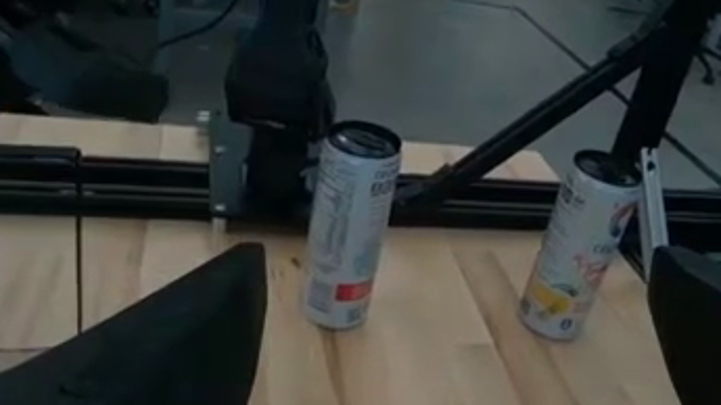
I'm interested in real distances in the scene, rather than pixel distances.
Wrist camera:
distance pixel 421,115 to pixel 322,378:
2.57m.
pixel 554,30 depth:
4.37m.
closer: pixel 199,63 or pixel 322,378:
Pixel 322,378.
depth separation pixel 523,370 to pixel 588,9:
4.34m.
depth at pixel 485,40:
4.08m.
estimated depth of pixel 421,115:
2.99m.
